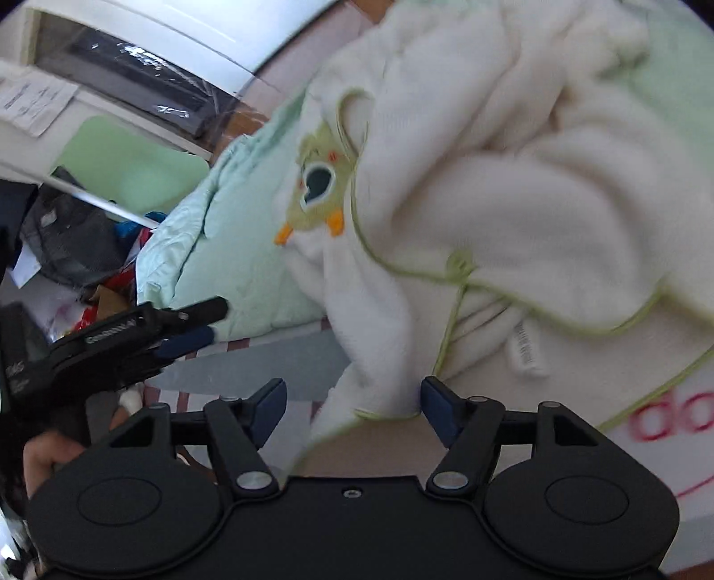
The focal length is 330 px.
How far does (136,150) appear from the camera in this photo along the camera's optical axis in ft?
3.13

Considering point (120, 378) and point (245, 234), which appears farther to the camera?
point (245, 234)

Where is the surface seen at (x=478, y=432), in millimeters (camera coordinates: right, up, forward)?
(32, -31, 74)

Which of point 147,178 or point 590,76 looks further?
point 147,178

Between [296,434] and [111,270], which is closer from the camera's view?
[296,434]

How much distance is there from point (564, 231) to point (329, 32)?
108.5 centimetres

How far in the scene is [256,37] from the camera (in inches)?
48.54

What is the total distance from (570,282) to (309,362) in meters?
0.23

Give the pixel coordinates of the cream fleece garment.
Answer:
[512, 214]

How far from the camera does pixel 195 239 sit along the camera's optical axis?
0.62m

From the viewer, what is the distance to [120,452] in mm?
56

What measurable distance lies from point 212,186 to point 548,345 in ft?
2.25

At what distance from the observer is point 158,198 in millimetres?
995

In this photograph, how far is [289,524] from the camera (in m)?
0.04

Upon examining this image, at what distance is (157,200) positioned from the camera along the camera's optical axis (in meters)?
0.99

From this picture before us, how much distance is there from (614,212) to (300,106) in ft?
1.69

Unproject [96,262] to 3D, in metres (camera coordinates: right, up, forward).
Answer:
(-0.763, 0.137, 0.769)

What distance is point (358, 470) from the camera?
22.1 cm
